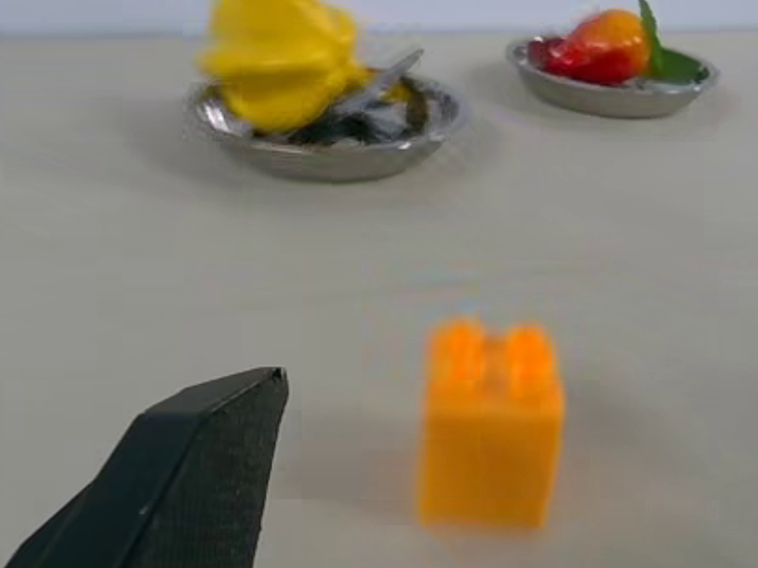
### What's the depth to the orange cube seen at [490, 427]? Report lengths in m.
Roughly 0.180 meters.

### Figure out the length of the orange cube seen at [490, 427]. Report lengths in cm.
Roughly 5.2 centimeters.

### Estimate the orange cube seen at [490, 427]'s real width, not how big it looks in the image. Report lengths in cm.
Roughly 3.4 centimeters.

